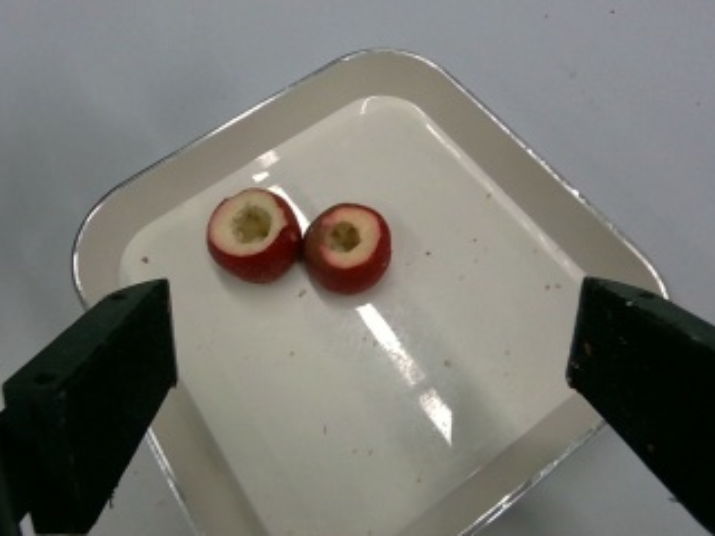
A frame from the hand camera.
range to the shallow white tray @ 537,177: 167 millimeters
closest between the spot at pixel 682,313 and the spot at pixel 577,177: The spot at pixel 682,313
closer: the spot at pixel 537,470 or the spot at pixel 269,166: The spot at pixel 537,470
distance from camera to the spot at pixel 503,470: 137 millimeters
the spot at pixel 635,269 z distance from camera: 153 millimeters
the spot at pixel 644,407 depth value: 79 millimeters
